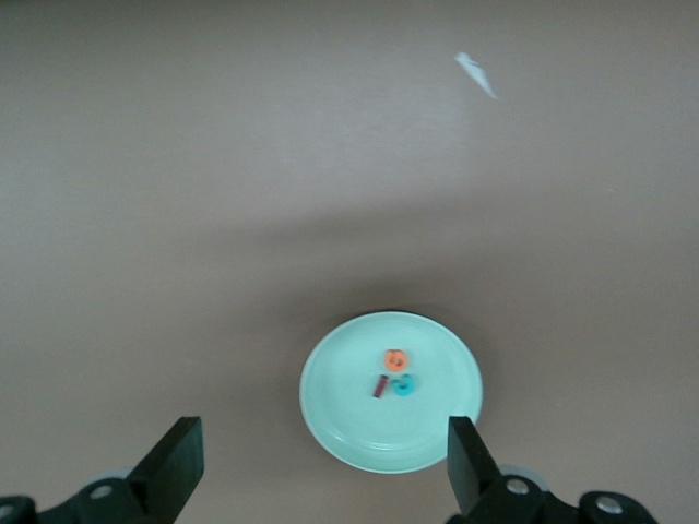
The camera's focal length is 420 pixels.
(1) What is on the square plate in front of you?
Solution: The plate is round, not square.
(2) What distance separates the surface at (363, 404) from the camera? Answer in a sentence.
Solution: The distance from the camera to the surface at (363, 404) is 487 millimeters.
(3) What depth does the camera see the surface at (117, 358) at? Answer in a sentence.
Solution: The distance between the lens and the surface at (117, 358) is 487 millimeters.
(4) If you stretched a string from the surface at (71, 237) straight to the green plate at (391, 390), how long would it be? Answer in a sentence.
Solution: The actual distance between the surface at (71, 237) and the green plate at (391, 390) is close to 391 millimeters.
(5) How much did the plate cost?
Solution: I can't tell the plate's price from a photo.
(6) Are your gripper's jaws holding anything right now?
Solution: No, they're empty.
